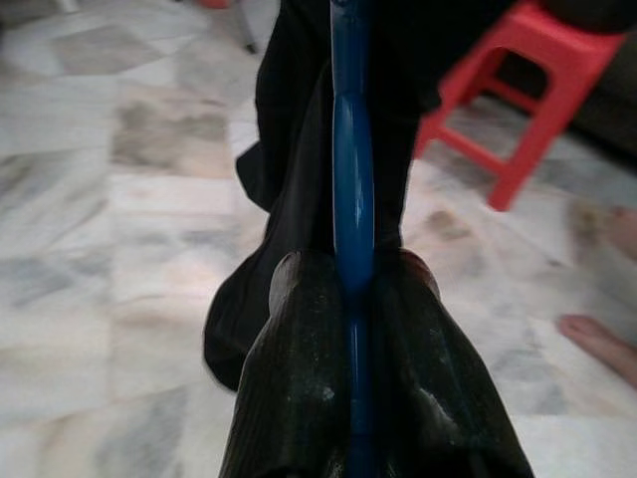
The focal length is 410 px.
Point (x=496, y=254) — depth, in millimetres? 1030 millimetres from the camera.
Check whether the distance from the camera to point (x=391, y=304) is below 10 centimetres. Yes
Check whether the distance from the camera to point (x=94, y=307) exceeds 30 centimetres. Yes
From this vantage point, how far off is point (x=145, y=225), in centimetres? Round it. Maybe 91 centimetres.
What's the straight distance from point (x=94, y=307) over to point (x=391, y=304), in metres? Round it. Approximately 0.89 metres.
